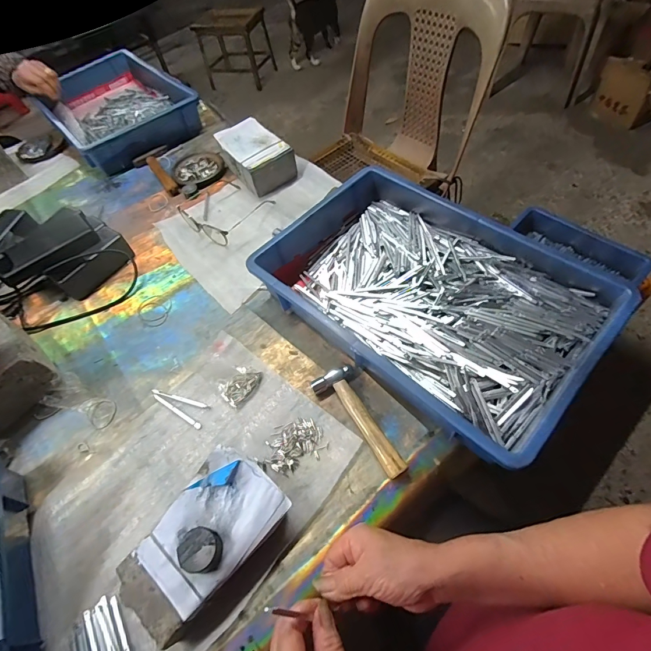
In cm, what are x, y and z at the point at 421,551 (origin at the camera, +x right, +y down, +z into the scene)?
(7.8, 18.3, 30.1)

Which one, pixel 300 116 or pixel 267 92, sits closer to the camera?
pixel 300 116

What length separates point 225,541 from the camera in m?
0.376

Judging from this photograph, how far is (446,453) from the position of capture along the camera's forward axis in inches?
17.67

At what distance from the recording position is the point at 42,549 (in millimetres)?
401

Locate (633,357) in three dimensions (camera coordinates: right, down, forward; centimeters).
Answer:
(83.3, 8.7, 100.0)

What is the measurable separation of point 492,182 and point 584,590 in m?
1.492

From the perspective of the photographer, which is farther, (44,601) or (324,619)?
(44,601)

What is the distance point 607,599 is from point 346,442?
10.47 inches

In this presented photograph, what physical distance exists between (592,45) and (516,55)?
0.420 m

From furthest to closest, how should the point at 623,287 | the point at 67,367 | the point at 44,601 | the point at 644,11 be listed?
the point at 644,11 > the point at 67,367 > the point at 623,287 > the point at 44,601

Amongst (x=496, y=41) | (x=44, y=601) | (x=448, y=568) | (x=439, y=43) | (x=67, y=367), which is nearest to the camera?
(x=448, y=568)

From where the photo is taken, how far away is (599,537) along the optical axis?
0.283 meters

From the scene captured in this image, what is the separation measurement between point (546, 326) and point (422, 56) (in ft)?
2.383

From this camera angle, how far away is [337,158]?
3.360 feet

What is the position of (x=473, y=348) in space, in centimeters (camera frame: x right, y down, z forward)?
(18.5, 2.9, 46.4)

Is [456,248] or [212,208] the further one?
[212,208]

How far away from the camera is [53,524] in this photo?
0.410 m

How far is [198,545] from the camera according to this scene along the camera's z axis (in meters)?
0.359

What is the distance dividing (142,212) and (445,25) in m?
0.736

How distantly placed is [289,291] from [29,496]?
1.354ft

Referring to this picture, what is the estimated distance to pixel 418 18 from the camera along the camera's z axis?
79.9 cm

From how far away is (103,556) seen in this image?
1.349 feet
